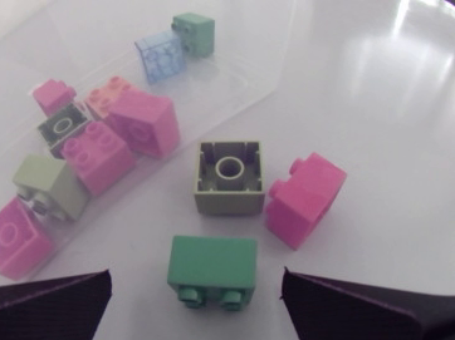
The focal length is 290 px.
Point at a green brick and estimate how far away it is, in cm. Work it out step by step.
Position in the image: (214, 267)
Edge pixels: (167, 270), (255, 275)
Size in pixels = √((255 - 167)² + (275 - 270)²) = 88 px
Physical size ≈ 3.1 cm
Depth = focal length · physical size / size in pixels = 290 · 3.1 / 88 = 10.2 cm
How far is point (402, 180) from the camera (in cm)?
14.0
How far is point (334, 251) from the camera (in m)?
0.126
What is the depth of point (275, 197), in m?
0.110
